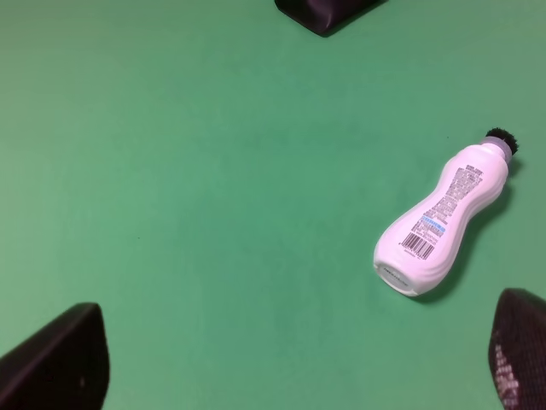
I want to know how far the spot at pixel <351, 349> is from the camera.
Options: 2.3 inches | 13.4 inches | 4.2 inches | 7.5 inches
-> 13.4 inches
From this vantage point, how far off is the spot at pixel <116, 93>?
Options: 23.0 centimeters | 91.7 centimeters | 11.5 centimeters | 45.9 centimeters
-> 45.9 centimeters
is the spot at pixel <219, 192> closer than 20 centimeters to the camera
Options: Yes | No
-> No
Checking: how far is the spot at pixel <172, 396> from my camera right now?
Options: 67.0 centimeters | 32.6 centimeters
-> 32.6 centimeters
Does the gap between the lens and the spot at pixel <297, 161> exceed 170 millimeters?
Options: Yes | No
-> Yes
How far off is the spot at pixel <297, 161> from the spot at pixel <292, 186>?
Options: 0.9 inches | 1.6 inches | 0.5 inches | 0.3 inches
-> 0.9 inches
